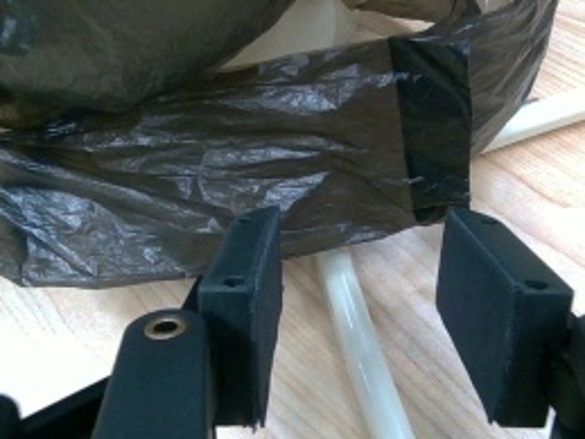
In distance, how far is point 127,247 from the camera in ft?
0.318

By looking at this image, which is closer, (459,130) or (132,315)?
(459,130)

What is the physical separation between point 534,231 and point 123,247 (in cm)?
12.5

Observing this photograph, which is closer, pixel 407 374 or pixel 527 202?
pixel 407 374

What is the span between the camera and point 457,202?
0.351ft

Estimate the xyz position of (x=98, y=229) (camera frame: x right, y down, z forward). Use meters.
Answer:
(-0.037, 0.002, 0.094)

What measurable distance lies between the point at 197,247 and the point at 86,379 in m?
0.079

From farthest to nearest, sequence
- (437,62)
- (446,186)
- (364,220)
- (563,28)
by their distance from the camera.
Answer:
1. (563,28)
2. (364,220)
3. (446,186)
4. (437,62)

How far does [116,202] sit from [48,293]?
0.091 metres

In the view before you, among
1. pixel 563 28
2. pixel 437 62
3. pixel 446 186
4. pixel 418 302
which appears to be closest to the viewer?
pixel 437 62

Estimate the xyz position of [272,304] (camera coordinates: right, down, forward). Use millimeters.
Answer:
(-4, 15, 88)

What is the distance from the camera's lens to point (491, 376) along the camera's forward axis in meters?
0.078

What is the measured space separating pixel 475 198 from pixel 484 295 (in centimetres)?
8.9

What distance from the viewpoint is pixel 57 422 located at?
0.208 feet

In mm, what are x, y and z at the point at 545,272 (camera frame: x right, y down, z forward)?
(39, 8, 73)

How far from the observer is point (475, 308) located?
84mm

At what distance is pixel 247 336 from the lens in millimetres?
72

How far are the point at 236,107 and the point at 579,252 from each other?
119mm

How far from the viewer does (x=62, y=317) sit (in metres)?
0.161

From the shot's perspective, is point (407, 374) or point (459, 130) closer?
point (459, 130)

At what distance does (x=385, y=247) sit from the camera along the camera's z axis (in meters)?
0.158

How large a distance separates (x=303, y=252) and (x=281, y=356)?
4.5 centimetres

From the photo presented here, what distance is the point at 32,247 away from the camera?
0.099m
